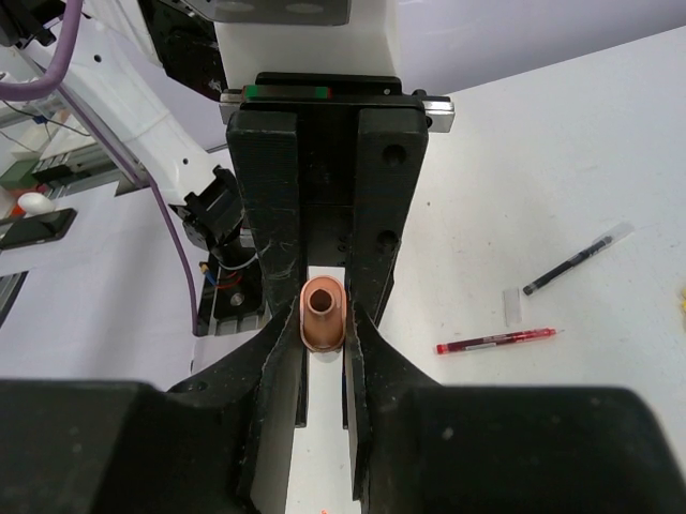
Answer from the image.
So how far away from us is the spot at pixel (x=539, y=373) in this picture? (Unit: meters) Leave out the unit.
0.394
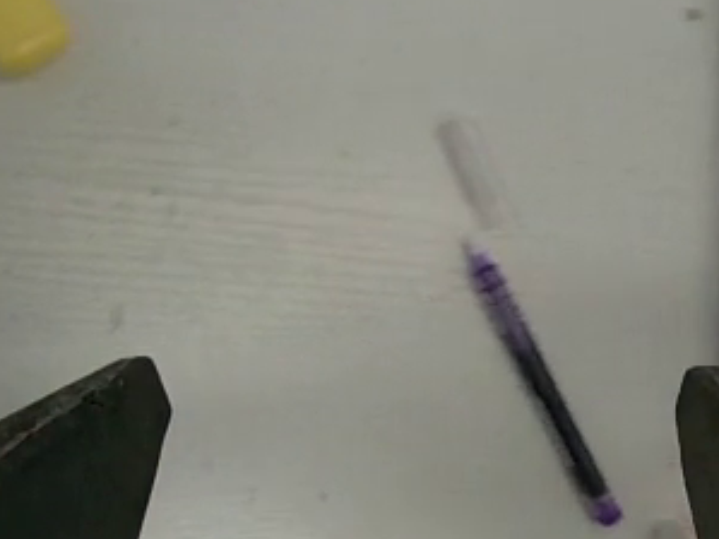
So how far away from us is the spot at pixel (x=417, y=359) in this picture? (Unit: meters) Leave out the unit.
0.331
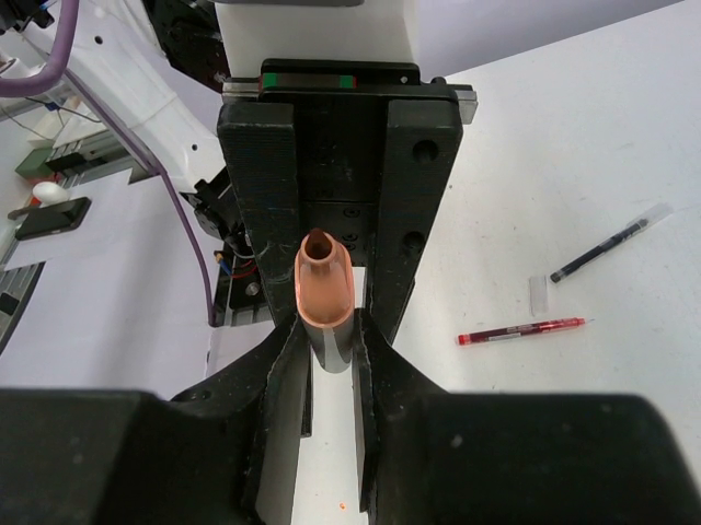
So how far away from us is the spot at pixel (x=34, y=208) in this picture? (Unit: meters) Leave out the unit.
0.880
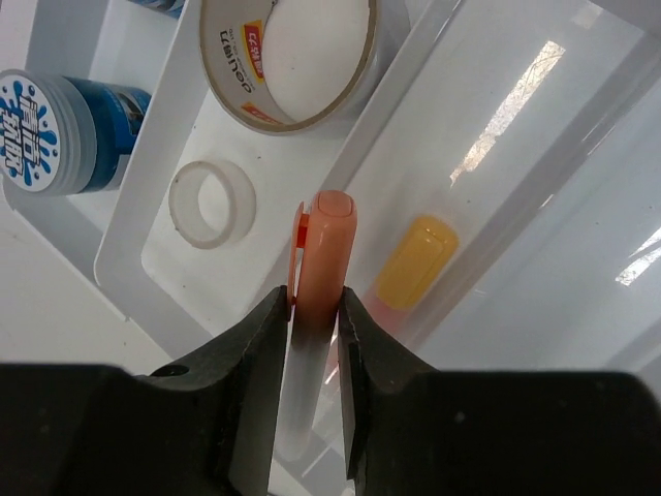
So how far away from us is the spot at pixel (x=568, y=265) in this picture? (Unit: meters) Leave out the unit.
0.178
